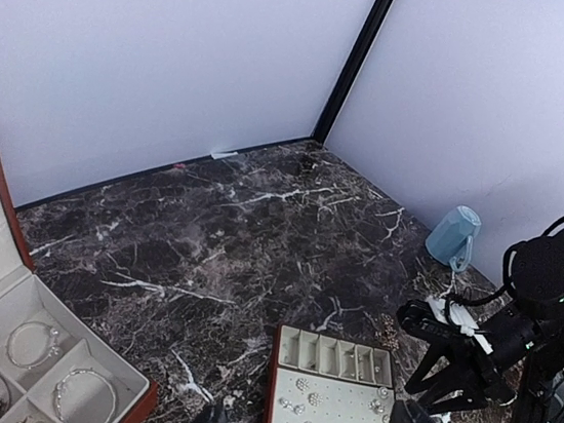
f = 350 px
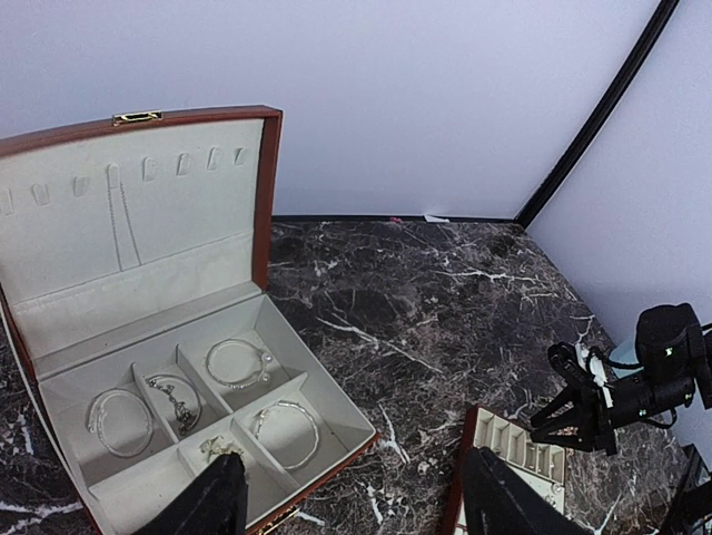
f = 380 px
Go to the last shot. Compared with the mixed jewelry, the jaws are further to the right in the image.
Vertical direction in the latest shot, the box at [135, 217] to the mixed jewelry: down.
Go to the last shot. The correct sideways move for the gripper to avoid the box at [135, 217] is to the right.
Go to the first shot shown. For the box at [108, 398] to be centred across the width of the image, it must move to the right.
